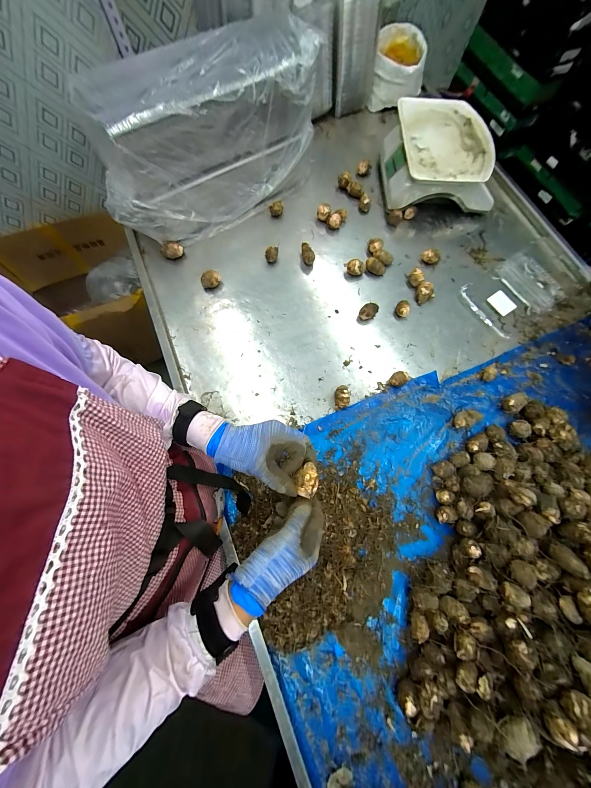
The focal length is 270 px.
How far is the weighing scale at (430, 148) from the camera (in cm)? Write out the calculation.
Edges: (465, 101), (465, 212)
Actual size ≈ 31.4 cm
Apparent size = 212 − 101 = 111 px
Distance from the camera = focal length × actual size / apparent size = 270 × 31.4 / 111 = 76.4 cm
